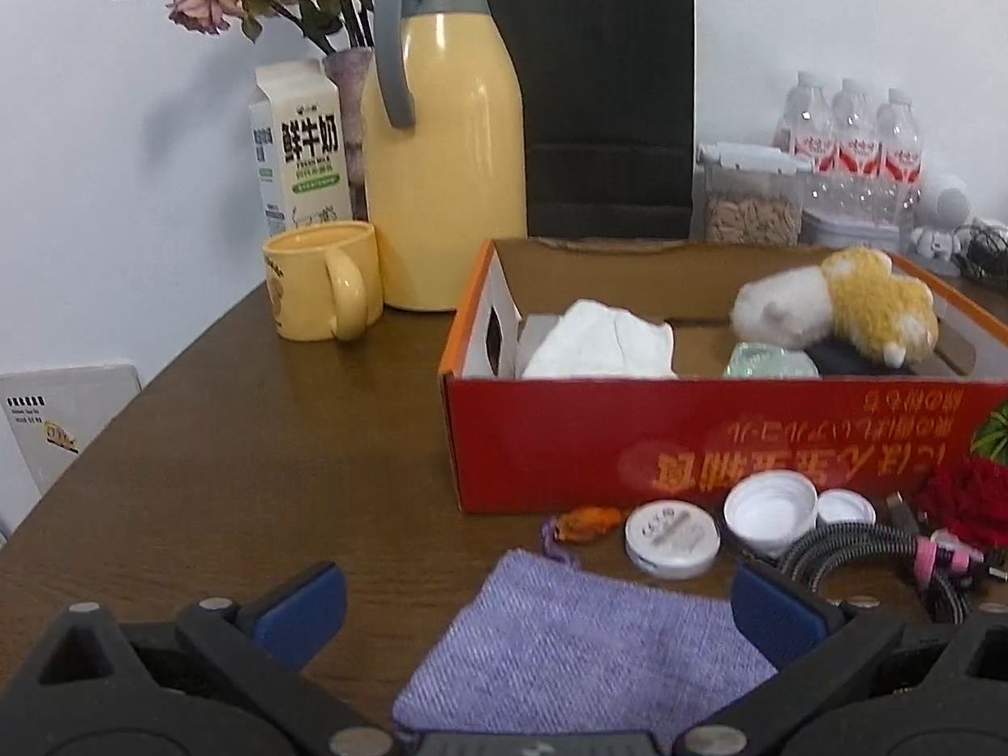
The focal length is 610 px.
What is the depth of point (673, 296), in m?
0.450
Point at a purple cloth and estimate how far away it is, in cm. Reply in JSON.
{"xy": [555, 649], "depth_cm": 19.7}
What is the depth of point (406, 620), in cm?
22.3
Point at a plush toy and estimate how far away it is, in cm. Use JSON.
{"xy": [852, 298], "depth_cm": 32.9}
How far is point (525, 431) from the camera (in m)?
0.247
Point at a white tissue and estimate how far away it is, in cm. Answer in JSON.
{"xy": [591, 341], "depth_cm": 31.1}
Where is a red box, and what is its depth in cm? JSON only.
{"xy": [528, 444], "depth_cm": 25.1}
